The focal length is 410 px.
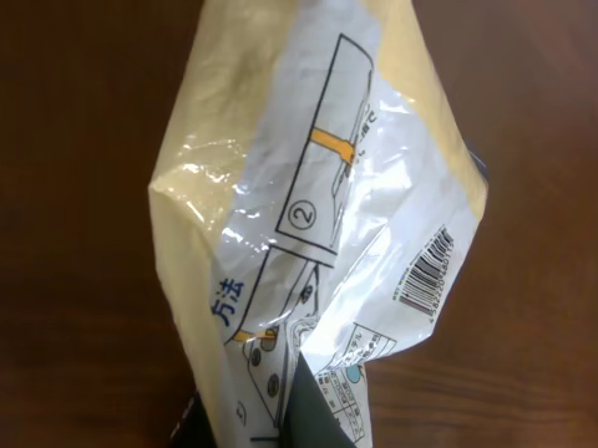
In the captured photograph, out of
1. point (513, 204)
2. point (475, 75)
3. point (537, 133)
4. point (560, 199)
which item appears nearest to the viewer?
point (475, 75)

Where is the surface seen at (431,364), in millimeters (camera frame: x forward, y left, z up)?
(247, -78, -83)

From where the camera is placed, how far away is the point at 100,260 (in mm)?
133

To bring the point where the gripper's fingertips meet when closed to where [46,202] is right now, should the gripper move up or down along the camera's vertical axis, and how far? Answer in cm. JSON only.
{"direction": "up", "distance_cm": 4.1}

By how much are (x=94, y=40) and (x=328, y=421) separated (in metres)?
0.137

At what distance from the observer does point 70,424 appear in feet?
0.418

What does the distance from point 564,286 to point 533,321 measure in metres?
0.060

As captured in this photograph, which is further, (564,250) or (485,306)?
(564,250)

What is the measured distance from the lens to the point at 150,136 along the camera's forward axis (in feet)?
0.469

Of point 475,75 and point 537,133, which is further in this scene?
point 537,133

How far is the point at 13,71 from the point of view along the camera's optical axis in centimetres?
11.7

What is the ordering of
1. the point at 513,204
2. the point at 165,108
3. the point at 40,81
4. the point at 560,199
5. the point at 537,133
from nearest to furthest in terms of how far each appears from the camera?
the point at 40,81 < the point at 165,108 < the point at 513,204 < the point at 537,133 < the point at 560,199

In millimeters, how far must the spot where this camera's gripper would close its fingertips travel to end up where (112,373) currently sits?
72

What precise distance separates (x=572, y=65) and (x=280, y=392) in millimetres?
407

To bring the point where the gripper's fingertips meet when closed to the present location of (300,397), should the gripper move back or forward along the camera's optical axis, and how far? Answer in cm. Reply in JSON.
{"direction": "back", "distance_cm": 2.3}

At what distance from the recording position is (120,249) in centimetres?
13.7

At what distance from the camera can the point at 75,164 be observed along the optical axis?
0.128 meters

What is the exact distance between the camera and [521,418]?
316mm

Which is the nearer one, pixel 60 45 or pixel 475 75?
pixel 60 45

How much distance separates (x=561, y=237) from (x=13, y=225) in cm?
38.7

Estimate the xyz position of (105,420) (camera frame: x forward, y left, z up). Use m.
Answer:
(0.134, 0.067, -0.068)

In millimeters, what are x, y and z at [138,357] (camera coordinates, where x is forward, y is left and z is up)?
(141, 58, -48)

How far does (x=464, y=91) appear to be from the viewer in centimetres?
26.4

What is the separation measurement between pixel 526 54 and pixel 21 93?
0.333 meters

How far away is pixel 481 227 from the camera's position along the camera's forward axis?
0.278 m

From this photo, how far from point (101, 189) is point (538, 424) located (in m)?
0.370

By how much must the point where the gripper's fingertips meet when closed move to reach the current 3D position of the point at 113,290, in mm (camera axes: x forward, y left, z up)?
(41, 55, 11)
